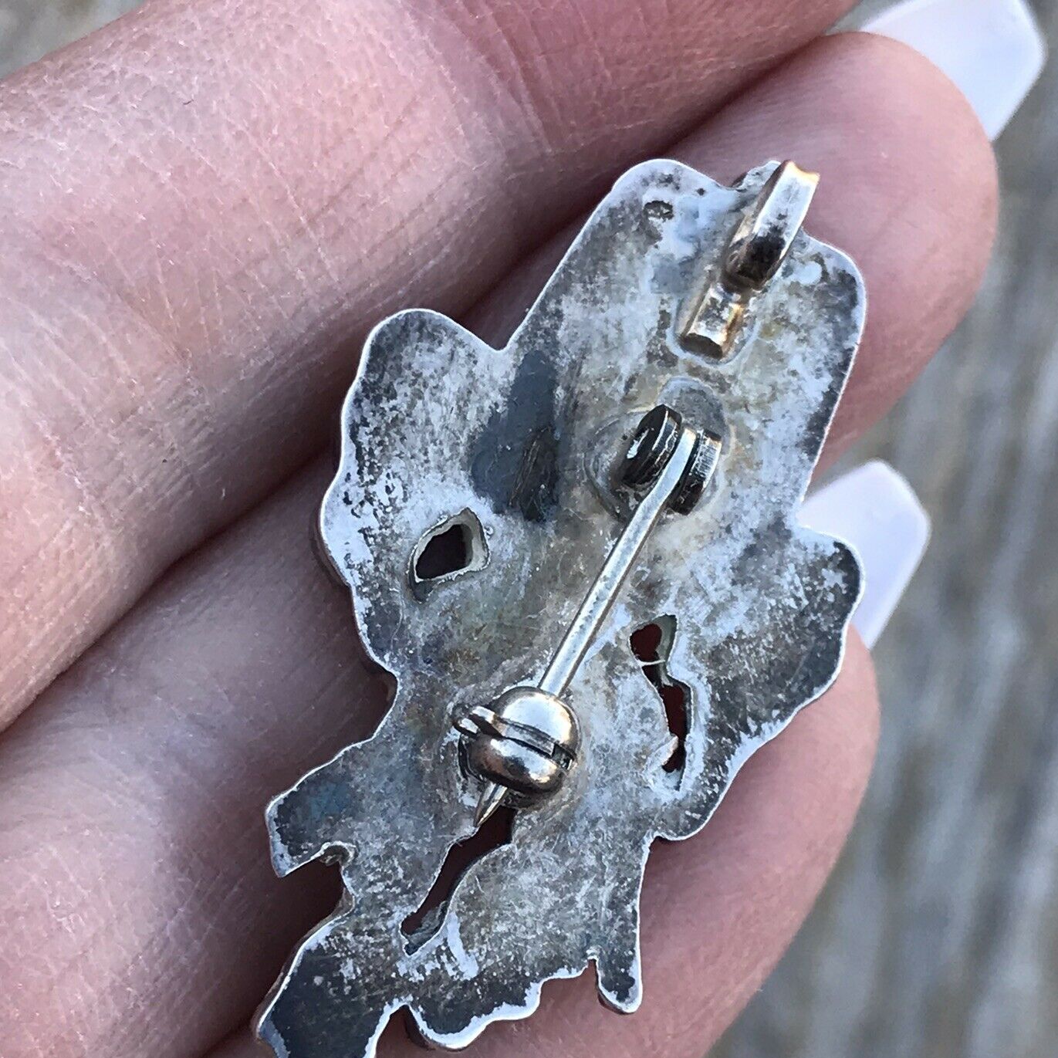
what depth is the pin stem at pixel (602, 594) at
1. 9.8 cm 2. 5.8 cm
1
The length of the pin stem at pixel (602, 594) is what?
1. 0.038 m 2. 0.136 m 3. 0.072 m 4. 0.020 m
4
